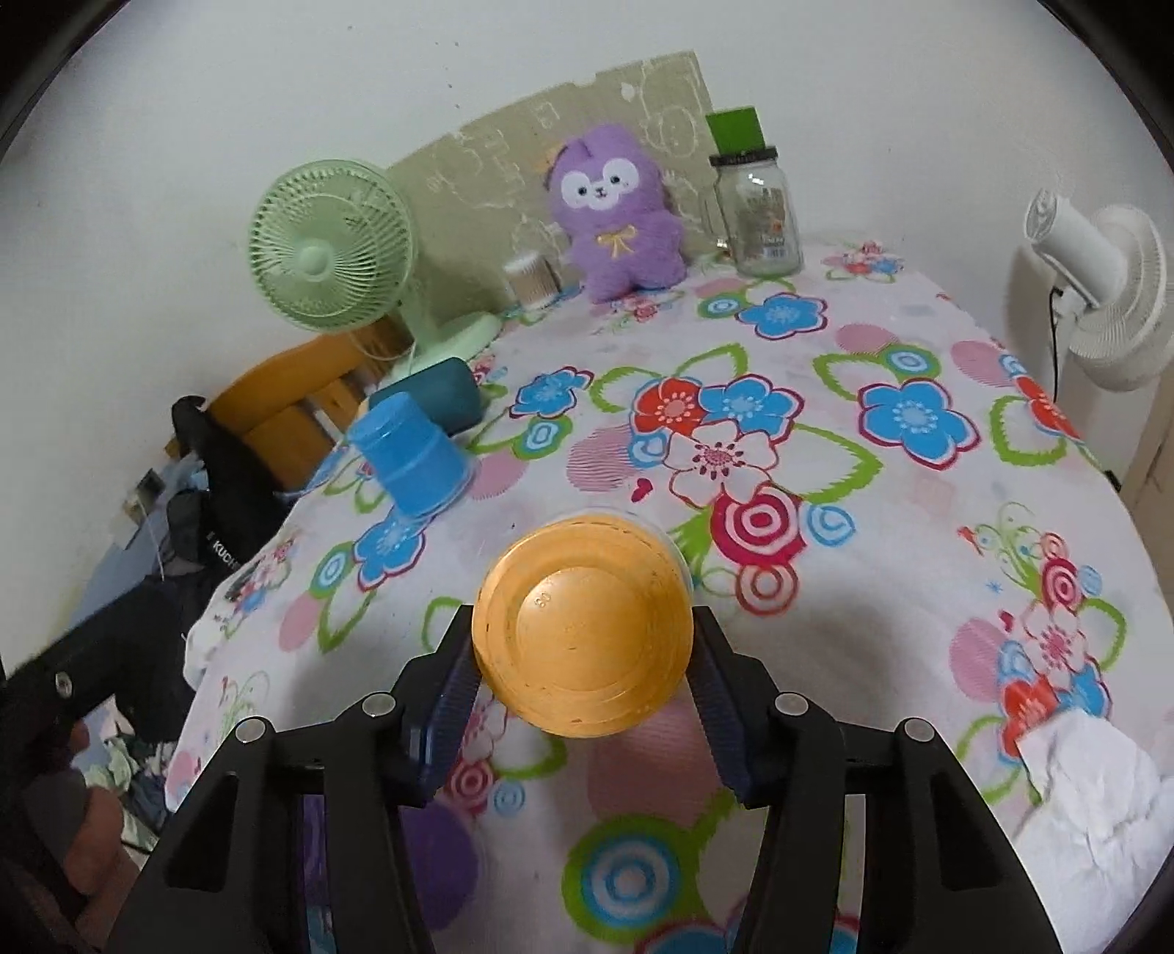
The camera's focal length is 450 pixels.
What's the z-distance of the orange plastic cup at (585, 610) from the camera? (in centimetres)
~10.3 cm
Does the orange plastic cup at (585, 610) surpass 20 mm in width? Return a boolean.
true
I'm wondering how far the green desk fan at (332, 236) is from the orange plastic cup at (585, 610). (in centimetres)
~47.9 cm
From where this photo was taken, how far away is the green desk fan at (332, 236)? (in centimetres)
~36.0 cm
